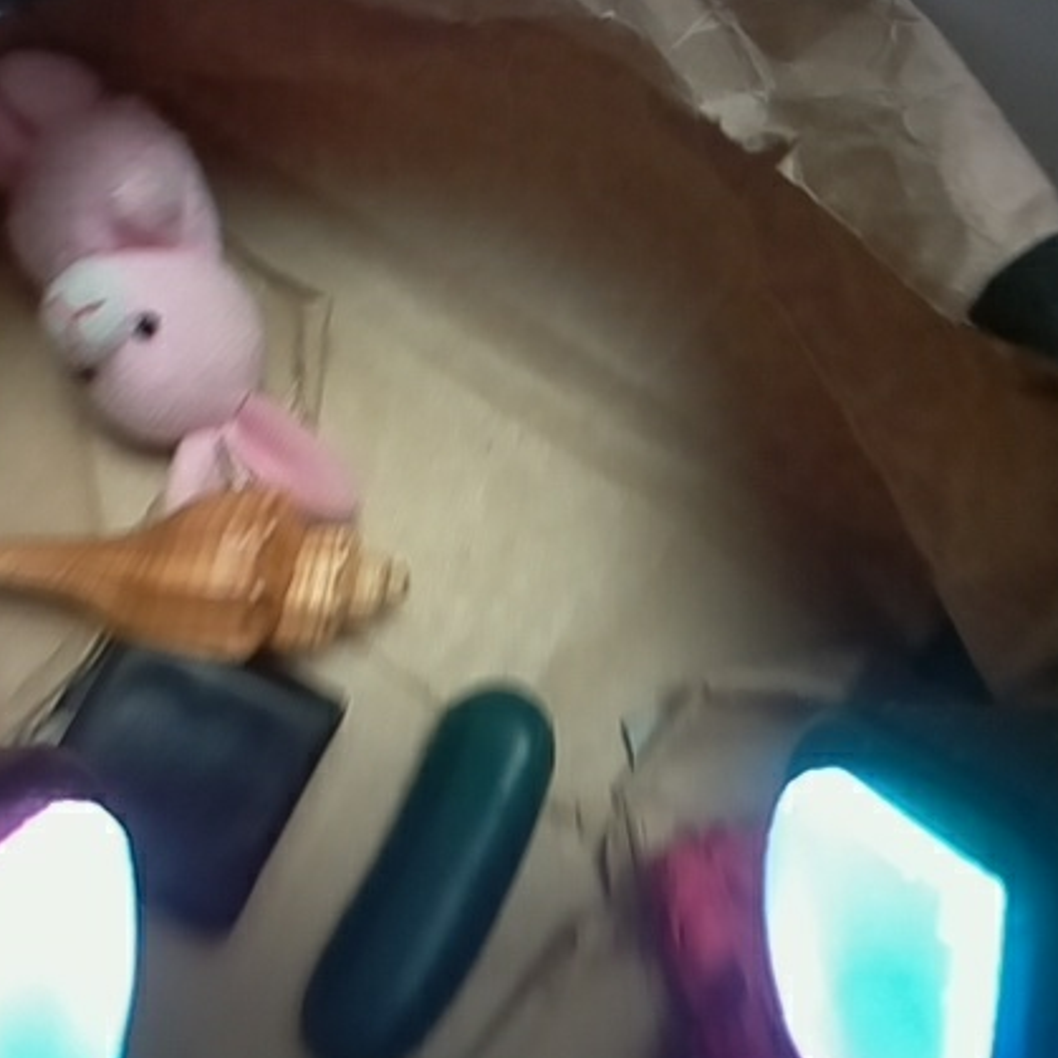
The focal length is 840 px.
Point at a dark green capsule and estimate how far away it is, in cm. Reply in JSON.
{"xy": [427, 872], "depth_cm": 15.1}
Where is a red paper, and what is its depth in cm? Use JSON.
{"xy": [695, 938], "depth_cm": 14.0}
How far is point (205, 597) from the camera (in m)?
0.145
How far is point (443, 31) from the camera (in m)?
0.147
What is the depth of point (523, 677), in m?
0.182
